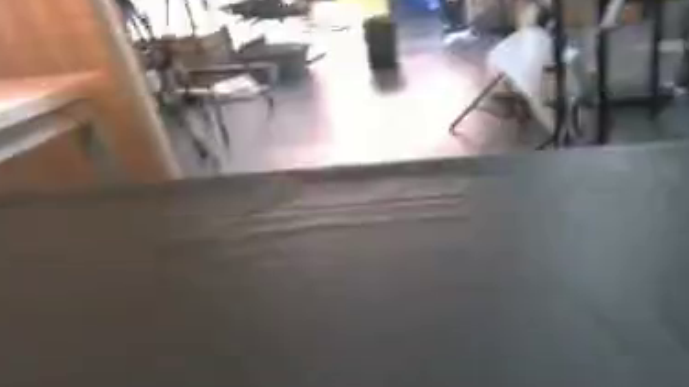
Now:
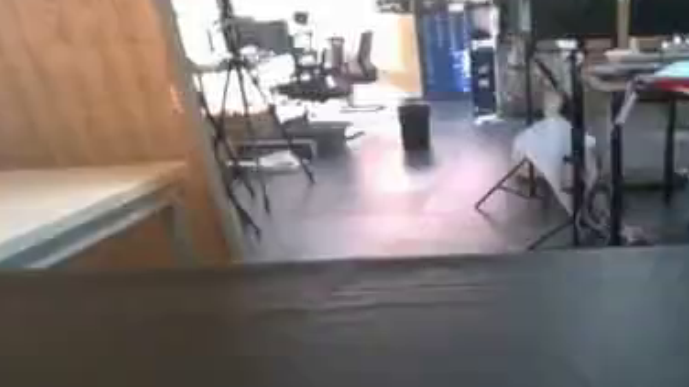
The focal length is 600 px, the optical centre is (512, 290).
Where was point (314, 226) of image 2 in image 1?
[277, 156]
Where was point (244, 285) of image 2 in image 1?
[147, 207]
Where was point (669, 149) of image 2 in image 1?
[654, 61]
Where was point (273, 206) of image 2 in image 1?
[233, 136]
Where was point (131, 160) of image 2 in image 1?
[36, 73]
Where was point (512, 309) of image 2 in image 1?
[508, 223]
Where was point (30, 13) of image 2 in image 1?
out of view
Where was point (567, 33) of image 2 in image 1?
out of view
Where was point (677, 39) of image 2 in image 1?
out of view
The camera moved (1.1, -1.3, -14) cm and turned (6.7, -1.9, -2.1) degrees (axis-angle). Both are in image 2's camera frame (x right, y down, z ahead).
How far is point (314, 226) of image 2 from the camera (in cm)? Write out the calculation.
In image 1: (277, 156)
Lens distortion: small
With the camera's turn undone = (277, 156) rotated by (-6.7, 1.9, 2.1) degrees = (308, 221)
Parallax in x = 308 - 314 = -6 px, too small to triangulate
Depth by eye ~ 349.8 cm
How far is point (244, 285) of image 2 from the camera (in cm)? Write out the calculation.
In image 1: (147, 207)
Lens distortion: small
With the camera's turn undone = (147, 207) rotated by (-6.7, 1.9, 2.1) degrees = (179, 266)
Parallax in x = 179 - 244 = -65 px
Pixels from centre = 179 - 512 = -333 px
Depth = (focal length * move right - pixels from centre * move ahead) / parallax = (600 * 1.1 - (-333) * (-14)) / (-65) = (660 - 4662) / (-65) = -4002 / (-65) = 61.6 cm
